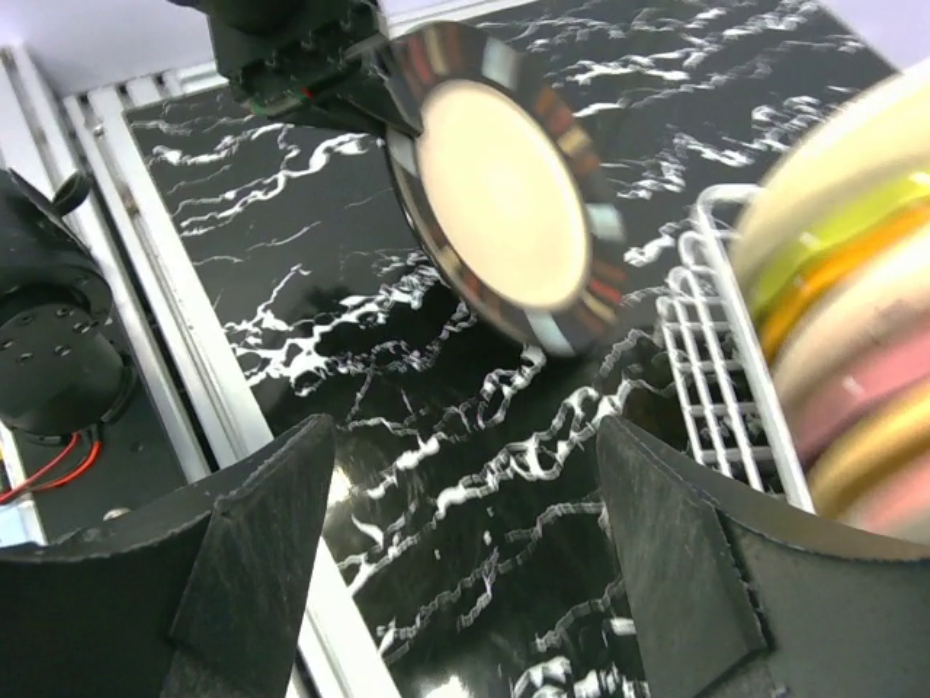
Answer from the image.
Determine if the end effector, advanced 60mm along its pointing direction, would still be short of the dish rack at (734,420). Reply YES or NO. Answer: YES.
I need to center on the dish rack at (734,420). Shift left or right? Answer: Right.
